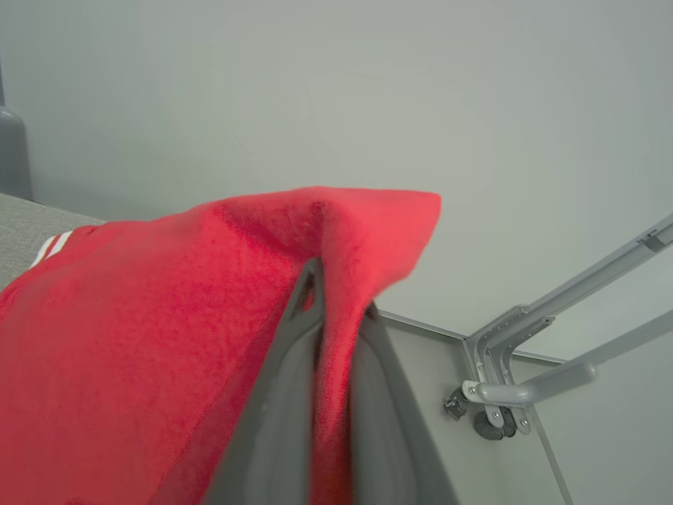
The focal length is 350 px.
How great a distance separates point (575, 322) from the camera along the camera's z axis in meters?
0.710

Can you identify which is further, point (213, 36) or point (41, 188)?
point (41, 188)

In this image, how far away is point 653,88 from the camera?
430mm

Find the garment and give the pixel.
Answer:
(134, 315)

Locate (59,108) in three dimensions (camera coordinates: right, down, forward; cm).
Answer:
(-34.8, -18.2, 41.9)

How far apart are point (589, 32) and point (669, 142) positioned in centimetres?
24.5

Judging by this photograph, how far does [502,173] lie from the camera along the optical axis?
0.534 m

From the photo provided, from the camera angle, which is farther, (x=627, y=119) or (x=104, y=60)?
(x=627, y=119)

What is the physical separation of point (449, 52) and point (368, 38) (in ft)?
0.332

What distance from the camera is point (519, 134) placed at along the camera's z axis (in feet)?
1.601

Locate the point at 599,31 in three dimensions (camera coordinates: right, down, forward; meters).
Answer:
(0.309, -0.260, 0.387)

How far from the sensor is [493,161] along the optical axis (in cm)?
52.0

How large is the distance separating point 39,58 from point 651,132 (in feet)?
2.650

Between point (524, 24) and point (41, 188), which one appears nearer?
point (524, 24)

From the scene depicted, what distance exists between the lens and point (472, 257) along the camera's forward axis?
0.677 meters

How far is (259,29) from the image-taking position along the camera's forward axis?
37.4cm

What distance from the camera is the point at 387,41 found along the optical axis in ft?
1.294

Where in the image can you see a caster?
(488, 428)

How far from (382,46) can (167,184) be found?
14.16 inches
